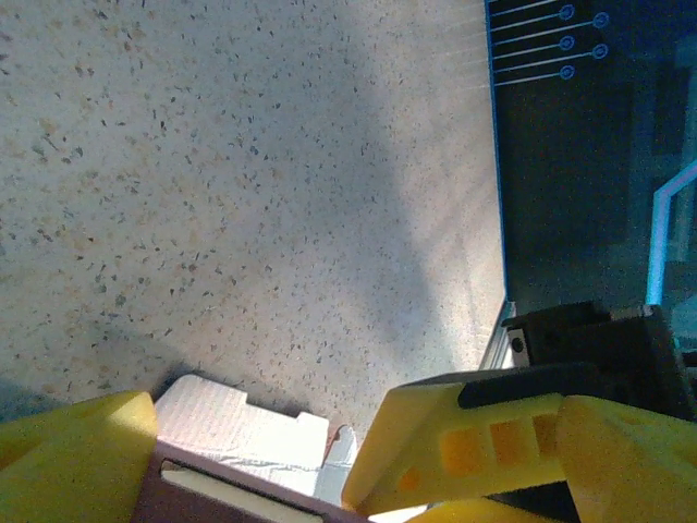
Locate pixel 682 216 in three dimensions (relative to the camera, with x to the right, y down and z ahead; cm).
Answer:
(46.4, -6.2, 58.2)

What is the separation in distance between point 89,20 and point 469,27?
18.01 inches

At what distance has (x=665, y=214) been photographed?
590 millimetres

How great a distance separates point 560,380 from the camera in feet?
0.35

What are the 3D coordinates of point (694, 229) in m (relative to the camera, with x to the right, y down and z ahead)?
(0.479, -0.044, 0.581)

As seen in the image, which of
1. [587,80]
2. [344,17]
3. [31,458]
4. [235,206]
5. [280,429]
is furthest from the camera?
[587,80]

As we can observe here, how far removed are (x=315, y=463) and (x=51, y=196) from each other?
6.94 inches

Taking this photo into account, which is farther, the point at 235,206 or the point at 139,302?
the point at 235,206

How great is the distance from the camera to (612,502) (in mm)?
74

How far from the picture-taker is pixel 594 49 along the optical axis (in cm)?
55.4

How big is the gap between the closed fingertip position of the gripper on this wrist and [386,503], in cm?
2.3

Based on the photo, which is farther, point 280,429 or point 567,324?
point 280,429

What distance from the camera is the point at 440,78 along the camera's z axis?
0.39m

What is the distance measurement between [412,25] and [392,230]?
16.6 cm

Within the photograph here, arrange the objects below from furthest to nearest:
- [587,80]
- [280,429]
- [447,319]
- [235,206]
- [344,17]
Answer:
[587,80], [447,319], [344,17], [280,429], [235,206]

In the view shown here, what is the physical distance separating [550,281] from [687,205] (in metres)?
0.21

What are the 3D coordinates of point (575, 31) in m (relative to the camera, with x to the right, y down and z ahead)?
(0.301, -0.304, 0.555)

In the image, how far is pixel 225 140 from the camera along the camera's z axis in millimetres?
168

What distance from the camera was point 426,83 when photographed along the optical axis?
14.21 inches

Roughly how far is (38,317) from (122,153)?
5.4cm

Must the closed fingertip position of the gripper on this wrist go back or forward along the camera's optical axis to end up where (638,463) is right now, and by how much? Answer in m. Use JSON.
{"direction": "back", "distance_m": 0.026}

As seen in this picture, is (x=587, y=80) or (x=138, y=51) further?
(x=587, y=80)

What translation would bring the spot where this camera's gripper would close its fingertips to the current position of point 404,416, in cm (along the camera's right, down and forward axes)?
(1.3, 0.6, 1.6)

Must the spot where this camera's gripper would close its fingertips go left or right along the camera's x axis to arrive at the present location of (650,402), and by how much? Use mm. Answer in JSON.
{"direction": "right", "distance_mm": 81}

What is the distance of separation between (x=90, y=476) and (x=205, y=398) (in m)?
0.09

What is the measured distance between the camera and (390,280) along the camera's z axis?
0.30m

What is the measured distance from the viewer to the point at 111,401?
0.272ft
